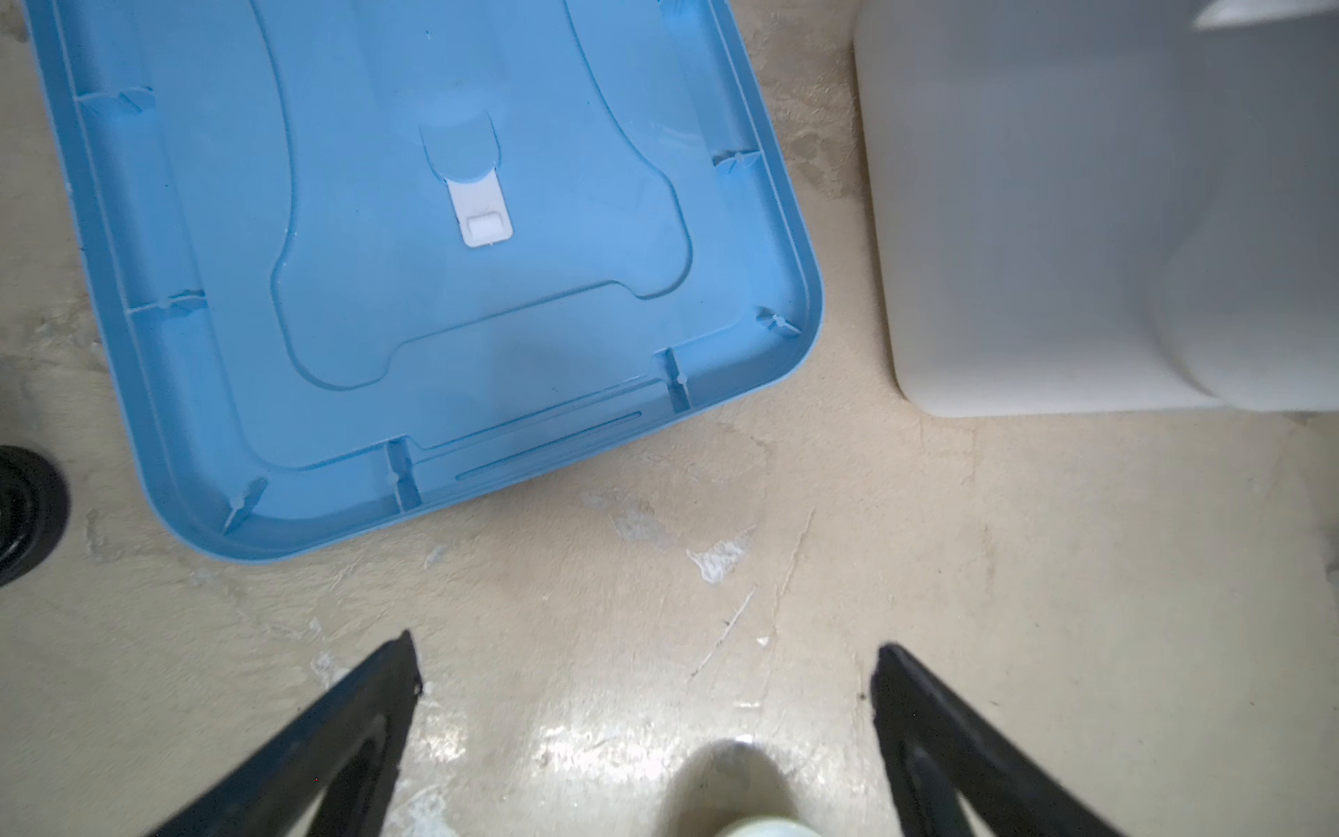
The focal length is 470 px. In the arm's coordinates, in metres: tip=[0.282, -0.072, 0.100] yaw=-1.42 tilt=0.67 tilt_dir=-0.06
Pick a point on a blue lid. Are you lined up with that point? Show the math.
Blue lid: at (448, 248)
Going straight down, the gripper lands at: (601, 593)
Gap right in the image ≈ -0.060 m
Gap up in the image ≈ 0.121 m
Image right, in the arm's axes = (cos(yaw), sin(yaw)) = (cos(-1.42), sin(-1.42)) = (0.150, -0.989)
Image up, in the arm's axes = (-sin(yaw), cos(yaw)) = (0.989, 0.150)
Move = gap right · image right + gap up · image up = -0.060 · (0.150, -0.989) + 0.121 · (0.989, 0.150) = (0.111, 0.077) m
Target = tip + move = (0.282, -0.072) + (0.111, 0.077) = (0.393, 0.005) m
Distance to move = √(0.111² + 0.077²) = 0.135 m
Lined up (within 0.02 m)? 0.135 ≥ 0.02, so no
